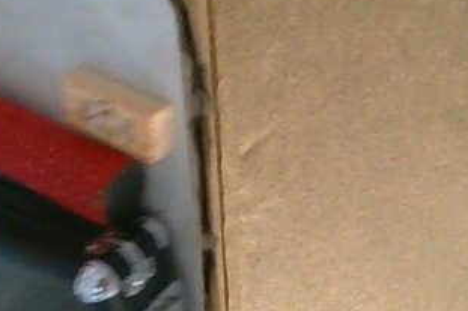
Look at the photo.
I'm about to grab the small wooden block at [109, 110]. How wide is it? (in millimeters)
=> about 33 mm
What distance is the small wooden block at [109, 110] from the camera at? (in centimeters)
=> about 29.7 cm
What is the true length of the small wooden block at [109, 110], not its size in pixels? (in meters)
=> about 0.062 m
